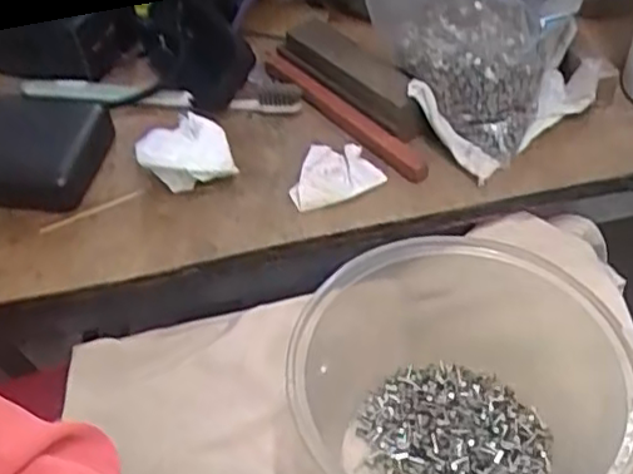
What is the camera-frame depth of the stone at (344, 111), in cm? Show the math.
Opposite edges: (266, 54), (427, 177)
Real size parallel to the image plane: about 12.5 cm
Apparent size = sqrt((427 - 266)^2 + (177 - 54)^2) = 203 px
Focal length: about 760 px
Depth = focal length * real size / apparent size = 760 * 12.5 / 203 = 46.8 cm
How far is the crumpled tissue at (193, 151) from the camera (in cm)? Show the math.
Opposite edges: (139, 165), (226, 134)
Real size parallel to the image plane: about 5.3 cm
Apparent size = sqrt((226 - 139)^2 + (165 - 134)^2) = 92 px
Depth = focal length * real size / apparent size = 760 * 5.3 / 92 = 43.8 cm
